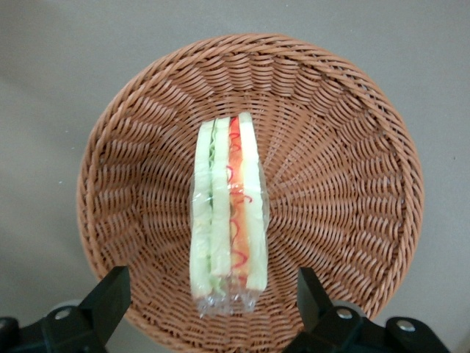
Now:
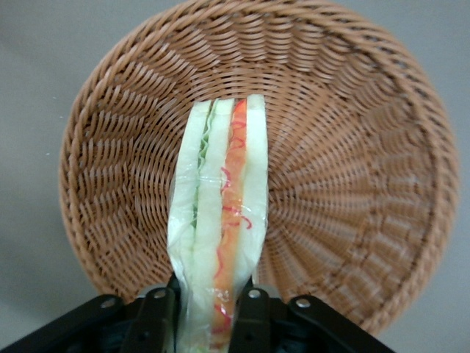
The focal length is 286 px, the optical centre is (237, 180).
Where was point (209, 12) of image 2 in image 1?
[205, 53]
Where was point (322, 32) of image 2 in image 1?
[298, 65]
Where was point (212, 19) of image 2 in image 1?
[207, 59]
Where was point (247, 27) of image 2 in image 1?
[236, 64]
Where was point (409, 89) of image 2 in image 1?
[372, 106]
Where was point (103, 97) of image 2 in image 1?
[116, 128]
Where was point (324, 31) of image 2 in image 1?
[299, 64]
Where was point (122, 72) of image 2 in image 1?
[132, 106]
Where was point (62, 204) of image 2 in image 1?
[80, 224]
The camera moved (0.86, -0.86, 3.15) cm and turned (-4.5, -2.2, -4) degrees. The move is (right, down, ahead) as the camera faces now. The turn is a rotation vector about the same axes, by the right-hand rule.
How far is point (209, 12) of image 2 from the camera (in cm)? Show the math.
Match in image 1: (205, 53)
Lens distortion: small
With the camera's turn undone = (205, 53) rotated by (4.5, 2.2, 4) degrees = (225, 24)
Shift in x = 225 - 209 = 16 px
Pixels from centre = 225 - 237 = -12 px
Depth = (focal length * move right - pixels from centre * move ahead) / shift = (286 * 0.86 - (-12) * 3.15) / 16 = (245.96 - (-37.8)) / 16 = 283.76 / 16 = 17.7 cm
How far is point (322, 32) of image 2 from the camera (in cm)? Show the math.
Match in image 1: (298, 65)
Lens distortion: small
With the camera's turn undone = (298, 65) rotated by (4.5, 2.2, 4) degrees = (321, 42)
Shift in y = 42 - 32 = 10 px
Pixels from centre = 42 - 180 = -138 px
Depth = (focal length * move down - pixels from centre * move ahead) / shift = (286 * (-0.86) - (-138) * 3.15) / 10 = (-245.96 - (-434.7)) / 10 = 188.74 / 10 = 18.9 cm
